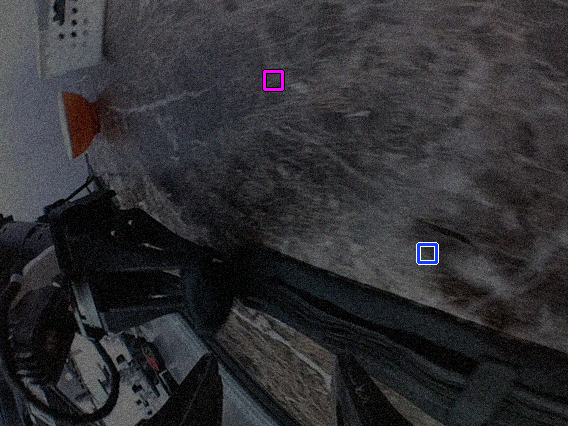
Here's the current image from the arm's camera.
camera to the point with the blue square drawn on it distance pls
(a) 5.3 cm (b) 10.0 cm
(b) 10.0 cm
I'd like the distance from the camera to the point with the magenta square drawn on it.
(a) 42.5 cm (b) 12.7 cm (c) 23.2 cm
(b) 12.7 cm
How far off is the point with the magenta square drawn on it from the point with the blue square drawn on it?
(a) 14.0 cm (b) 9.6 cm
(b) 9.6 cm
